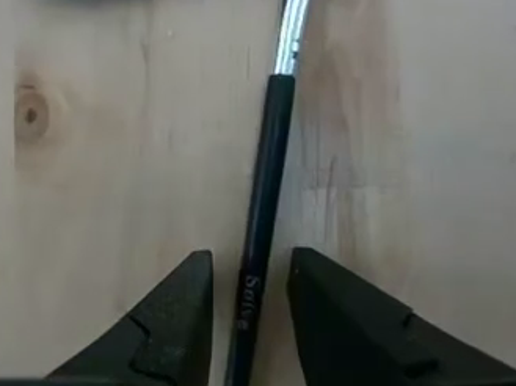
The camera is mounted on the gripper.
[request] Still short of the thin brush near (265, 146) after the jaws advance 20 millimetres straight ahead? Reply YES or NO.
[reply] NO
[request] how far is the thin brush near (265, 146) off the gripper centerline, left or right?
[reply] right 3 millimetres
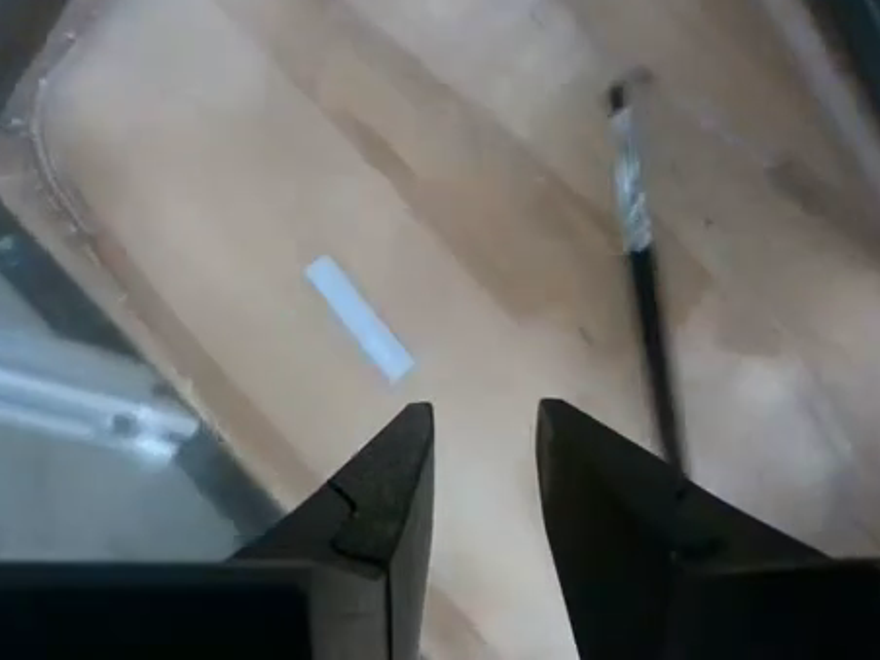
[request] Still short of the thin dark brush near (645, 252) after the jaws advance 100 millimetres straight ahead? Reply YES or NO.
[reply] NO
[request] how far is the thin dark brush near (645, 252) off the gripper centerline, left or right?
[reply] right 44 millimetres
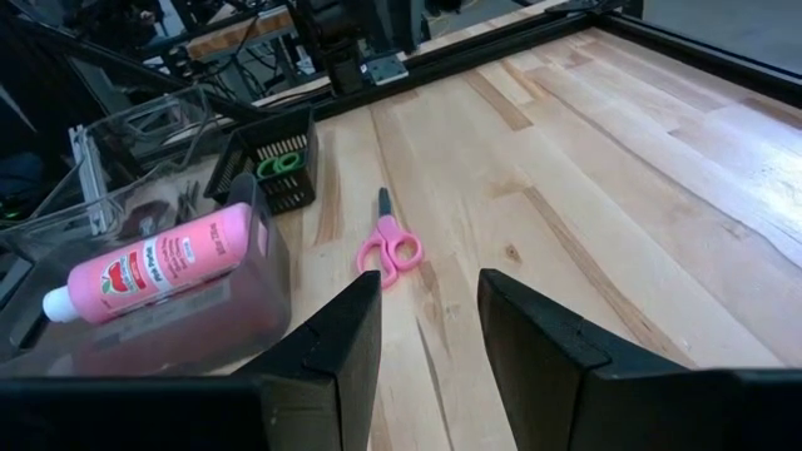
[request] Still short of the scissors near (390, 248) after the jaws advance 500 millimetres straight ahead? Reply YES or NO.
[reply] NO
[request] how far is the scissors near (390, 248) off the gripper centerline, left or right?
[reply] left 19 millimetres
